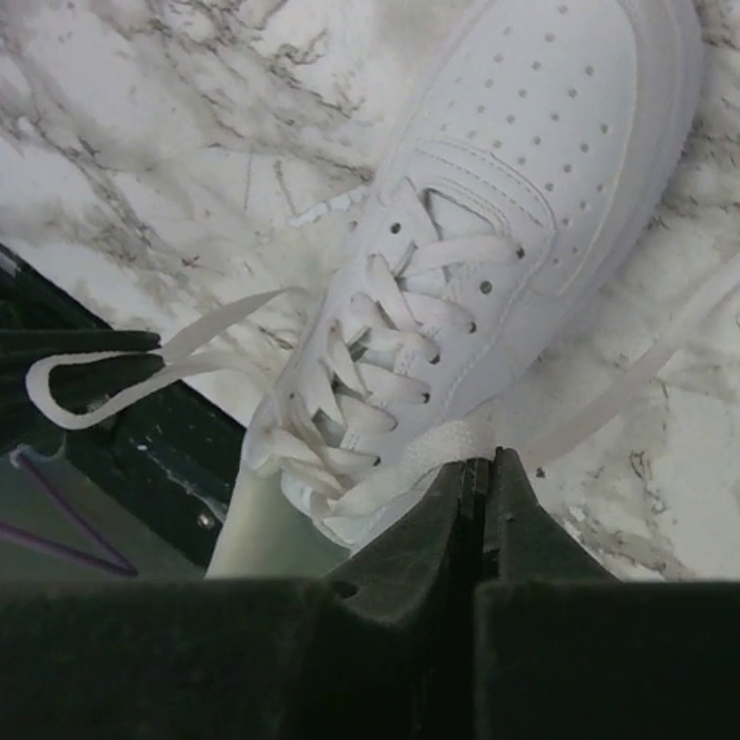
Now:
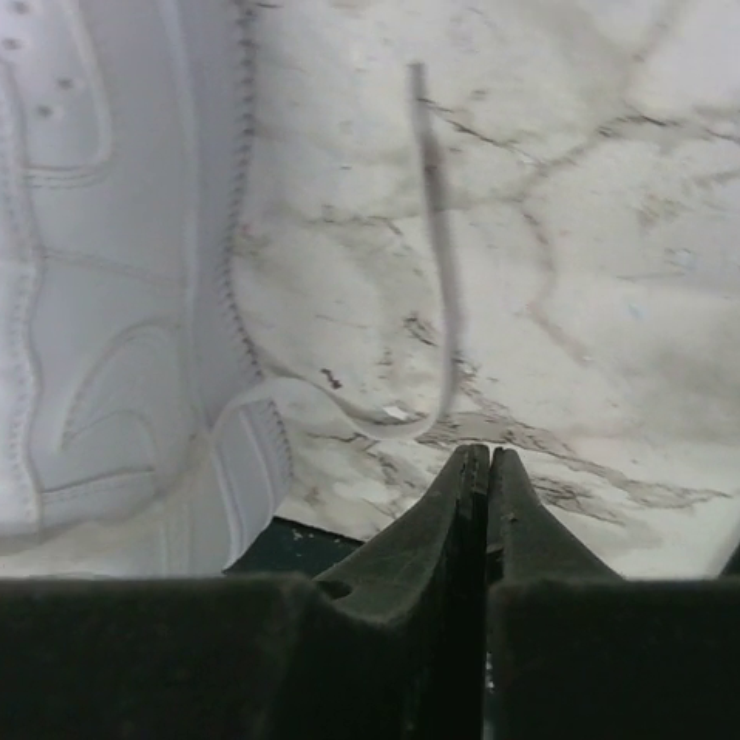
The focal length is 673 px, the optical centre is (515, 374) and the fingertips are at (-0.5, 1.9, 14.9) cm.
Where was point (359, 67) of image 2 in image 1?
[705, 287]
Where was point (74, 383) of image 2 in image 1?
[455, 422]
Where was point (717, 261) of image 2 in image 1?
out of view
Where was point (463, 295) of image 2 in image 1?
[689, 456]
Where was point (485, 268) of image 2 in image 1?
[718, 445]
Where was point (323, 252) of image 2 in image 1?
[597, 382]
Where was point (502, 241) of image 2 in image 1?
out of view
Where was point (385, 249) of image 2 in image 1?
[648, 401]
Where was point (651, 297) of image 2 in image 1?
out of view
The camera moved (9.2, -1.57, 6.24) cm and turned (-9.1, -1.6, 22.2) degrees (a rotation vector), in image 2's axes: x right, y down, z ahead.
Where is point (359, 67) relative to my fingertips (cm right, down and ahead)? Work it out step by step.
In image 1: (705, 287)
Lens distortion: small
With the camera's turn undone = (705, 287) rotated by (9.1, 1.6, -22.2) degrees = (663, 103)
Shift in x = 663 − 359 = 304 px
Pixels from centre = 663 − 515 = 148 px
Depth = (focal length × move right − pixels from centre × move ahead) / shift = (673 × 9.2 − 148 × 6.24) / 304 = (6191.6 − 923.52) / 304 = 5268.08 / 304 = 17.3 cm
Right of the camera = (x − centre x) × depth / focal length = (359 − 515) × 17.3 / 673 = -4.0 cm
Down from the camera = (y − centre y) × depth / focal length = (67 − 374) × 17.3 / 673 = -7.9 cm
Offset = (right, down, depth) − fingertips = (-4.0, -7.9, 17.3) − (-0.5, 1.9, 14.9) = (-3.5, -9.8, 2.4) cm
Between the fingers? no
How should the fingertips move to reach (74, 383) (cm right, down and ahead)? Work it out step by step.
In image 1: (455, 422)
Lens distortion: small
With the camera's turn undone = (455, 422) rotated by (9.1, 1.6, -22.2) degrees = (476, 333)
Shift in x = 476 − 74 = 402 px
Pixels from centre = 476 − 515 = -39 px
Depth = (focal length × move right − pixels from centre × move ahead) / shift = (673 × 9.2 − (-39) × 6.24) / 402 = (6191.6 − (-243.36)) / 402 = 6434.96 / 402 = 16.0 cm
Right of the camera = (x − centre x) × depth / focal length = (74 − 515) × 16.0 / 673 = -10.5 cm
Down from the camera = (y − centre y) × depth / focal length = (383 − 374) × 16.0 / 673 = 0.2 cm
Offset = (right, down, depth) − fingertips = (-10.5, 0.2, 16.0) − (-0.5, 1.9, 14.9) = (-10.0, -1.7, 1.1) cm
Between the fingers? no
